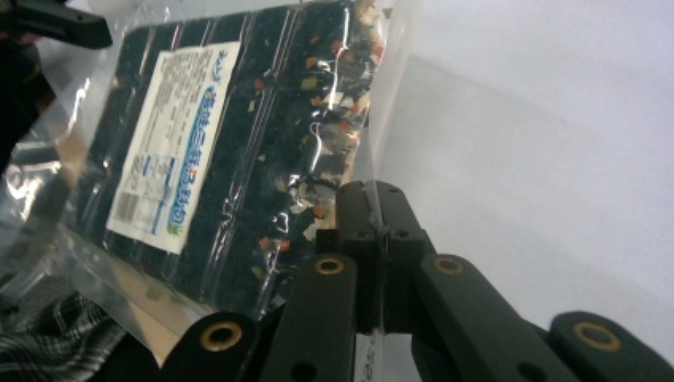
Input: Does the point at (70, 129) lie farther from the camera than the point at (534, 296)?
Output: yep
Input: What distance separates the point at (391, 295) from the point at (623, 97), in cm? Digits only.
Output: 12.6
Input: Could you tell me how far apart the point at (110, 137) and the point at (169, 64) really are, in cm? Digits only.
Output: 5.7
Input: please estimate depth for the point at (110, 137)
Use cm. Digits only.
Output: 19.4
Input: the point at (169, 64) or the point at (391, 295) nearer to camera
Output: point at (391, 295)
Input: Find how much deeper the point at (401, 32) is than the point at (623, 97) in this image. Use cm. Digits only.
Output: 4.5
